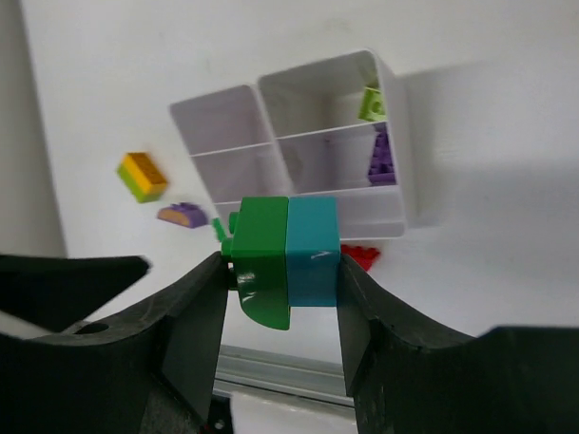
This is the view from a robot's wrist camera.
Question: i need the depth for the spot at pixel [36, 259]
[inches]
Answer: around 8.6 in

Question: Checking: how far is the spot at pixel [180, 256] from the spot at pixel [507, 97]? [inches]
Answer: around 17.7 in

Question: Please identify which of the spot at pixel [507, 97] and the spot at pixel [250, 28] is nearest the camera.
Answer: the spot at pixel [507, 97]

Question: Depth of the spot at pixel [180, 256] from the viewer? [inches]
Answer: around 21.6 in

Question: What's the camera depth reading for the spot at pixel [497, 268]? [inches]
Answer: around 13.9 in

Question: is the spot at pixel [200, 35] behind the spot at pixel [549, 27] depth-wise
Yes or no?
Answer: yes

